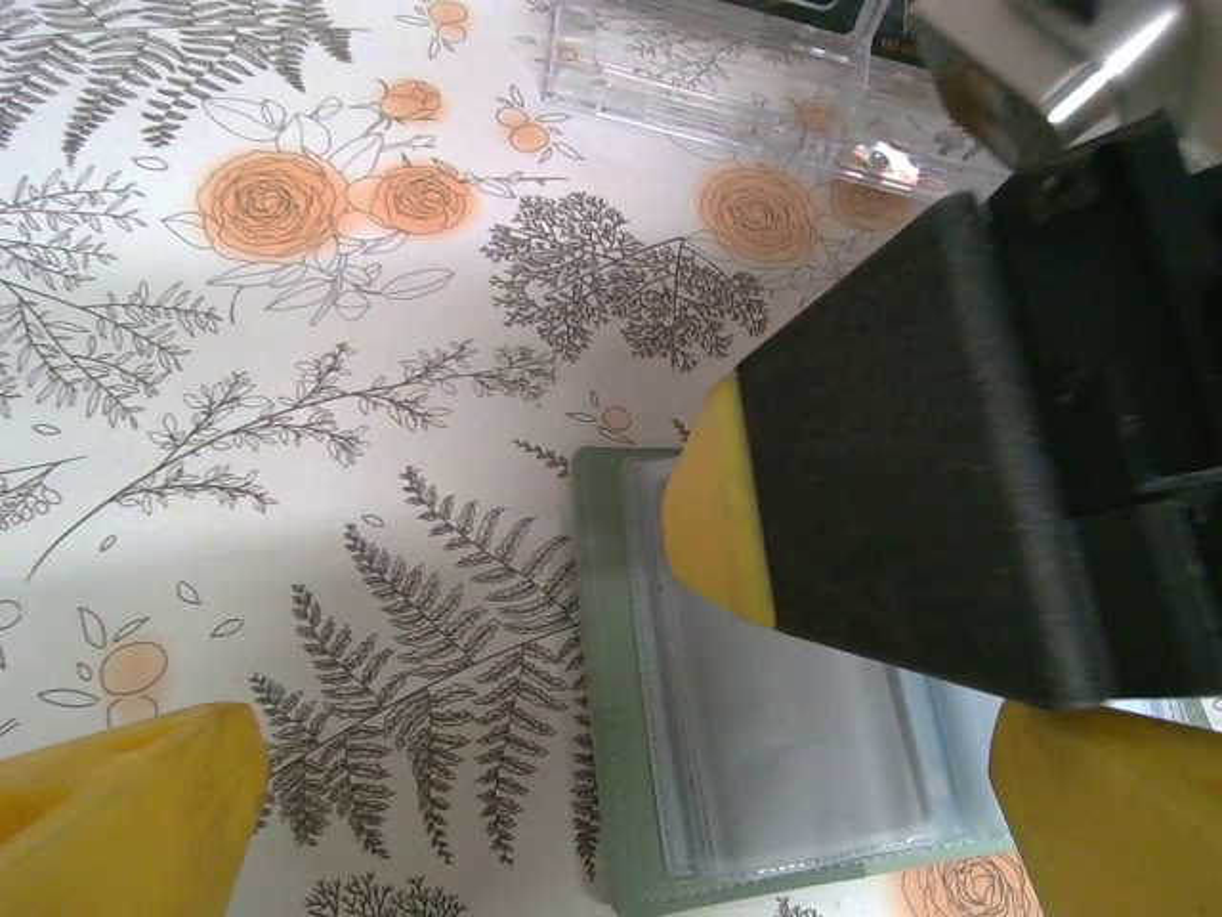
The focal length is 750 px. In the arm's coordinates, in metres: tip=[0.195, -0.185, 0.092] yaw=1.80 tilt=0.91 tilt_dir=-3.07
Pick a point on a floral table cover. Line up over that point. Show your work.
Floral table cover: pixel (333, 287)
Where the gripper would land: (558, 766)
Error right in the image ≈ -0.066 m
Error up in the image ≈ 0.122 m
Image right, in the arm's axes = (cos(yaw), sin(yaw)) = (cos(1.80), sin(1.80)) = (-0.227, 0.974)
Image up, in the arm's axes = (-sin(yaw), cos(yaw)) = (-0.974, -0.227)
Move = error right · image right + error up · image up = -0.066 · (-0.227, 0.974) + 0.122 · (-0.974, -0.227) = (-0.104, -0.092) m
Target = tip + move = (0.195, -0.185) + (-0.104, -0.092) = (0.091, -0.277) m
Length of the move = √((-0.104)² + (-0.092)²) = 0.139 m
Lined up already (within 0.02 m)? 0.139 ≥ 0.02, so no
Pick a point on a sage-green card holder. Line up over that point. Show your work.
Sage-green card holder: pixel (774, 763)
Where the gripper would land: (558, 766)
Error right in the image ≈ 0.049 m
Error up in the image ≈ 0.001 m
Image right, in the arm's axes = (cos(yaw), sin(yaw)) = (cos(1.80), sin(1.80)) = (-0.227, 0.974)
Image up, in the arm's axes = (-sin(yaw), cos(yaw)) = (-0.974, -0.227)
Move = error right · image right + error up · image up = 0.049 · (-0.227, 0.974) + 0.001 · (-0.974, -0.227) = (-0.012, 0.047) m
Target = tip + move = (0.195, -0.185) + (-0.012, 0.047) = (0.183, -0.138) m
Length of the move = √((-0.012)² + 0.047²) = 0.049 m
Lined up already (within 0.02 m)? 0.049 ≥ 0.02, so no
